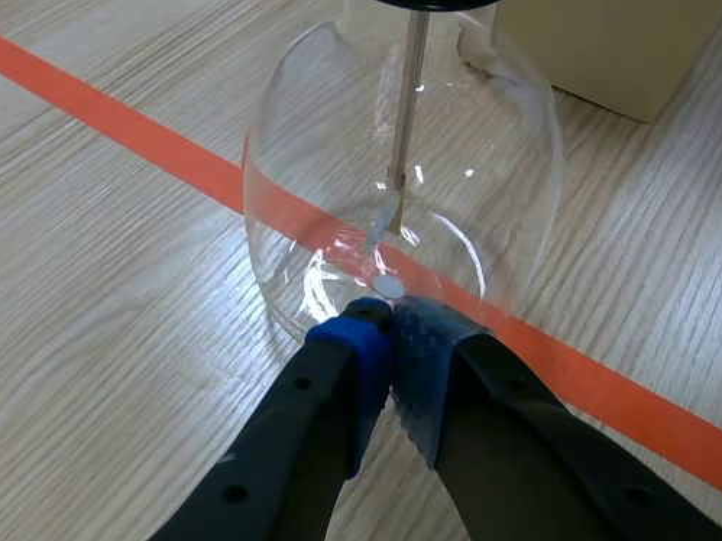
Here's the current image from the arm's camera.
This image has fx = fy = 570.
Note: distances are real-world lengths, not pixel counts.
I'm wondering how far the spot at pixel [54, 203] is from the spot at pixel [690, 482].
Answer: Close to 0.252 m.
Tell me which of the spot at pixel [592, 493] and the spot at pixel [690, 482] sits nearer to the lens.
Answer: It's the spot at pixel [592, 493].
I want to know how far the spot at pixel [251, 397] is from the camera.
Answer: About 0.184 m.
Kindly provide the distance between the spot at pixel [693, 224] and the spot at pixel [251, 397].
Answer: The distance is about 0.188 m.
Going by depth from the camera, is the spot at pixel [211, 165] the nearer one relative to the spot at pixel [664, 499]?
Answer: no
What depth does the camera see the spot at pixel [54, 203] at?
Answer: I'd say 0.231 m.
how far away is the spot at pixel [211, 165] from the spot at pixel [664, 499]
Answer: Around 0.218 m, point to point.
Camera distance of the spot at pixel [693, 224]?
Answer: Looks like 0.234 m.
